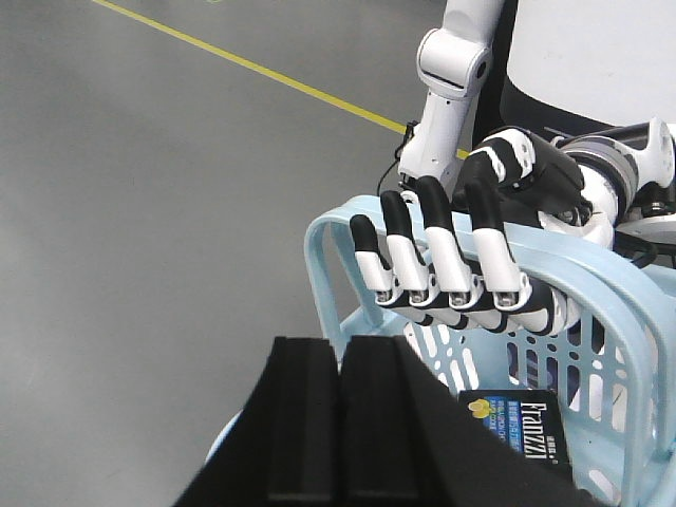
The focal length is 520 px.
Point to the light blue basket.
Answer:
(330, 265)

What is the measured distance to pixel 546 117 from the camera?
0.607 meters

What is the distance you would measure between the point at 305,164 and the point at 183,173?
0.467m

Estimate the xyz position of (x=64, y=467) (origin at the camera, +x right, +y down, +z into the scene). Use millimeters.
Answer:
(-582, 500, 1149)

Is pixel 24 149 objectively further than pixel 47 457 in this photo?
Yes

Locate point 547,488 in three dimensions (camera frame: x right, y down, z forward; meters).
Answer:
(0.030, 0.035, 0.073)

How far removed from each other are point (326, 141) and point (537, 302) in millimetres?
1984

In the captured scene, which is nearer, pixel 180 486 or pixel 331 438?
pixel 331 438

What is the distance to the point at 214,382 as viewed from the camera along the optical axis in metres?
1.298

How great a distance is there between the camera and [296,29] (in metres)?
3.165

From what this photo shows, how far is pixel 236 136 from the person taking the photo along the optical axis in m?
2.209

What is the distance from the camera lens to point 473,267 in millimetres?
252

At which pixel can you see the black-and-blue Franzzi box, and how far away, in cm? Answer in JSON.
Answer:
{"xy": [523, 421], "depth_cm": 42.6}

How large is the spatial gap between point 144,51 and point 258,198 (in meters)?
1.626

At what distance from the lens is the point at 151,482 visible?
44.09 inches

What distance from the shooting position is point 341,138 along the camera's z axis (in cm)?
216.5

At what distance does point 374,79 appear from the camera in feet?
8.487

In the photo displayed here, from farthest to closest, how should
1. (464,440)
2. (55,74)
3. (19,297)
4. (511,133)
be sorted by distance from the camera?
(55,74) → (19,297) → (511,133) → (464,440)

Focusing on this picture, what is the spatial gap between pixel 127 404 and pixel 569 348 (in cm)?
113.4
